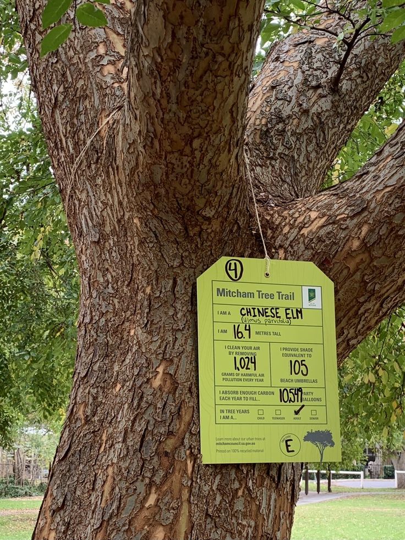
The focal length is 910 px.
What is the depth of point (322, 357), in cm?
198.4
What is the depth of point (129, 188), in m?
1.91
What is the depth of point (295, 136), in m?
2.61
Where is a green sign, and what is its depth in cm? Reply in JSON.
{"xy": [268, 362], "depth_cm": 192.6}
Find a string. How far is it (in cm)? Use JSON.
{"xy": [257, 218], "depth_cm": 201.2}
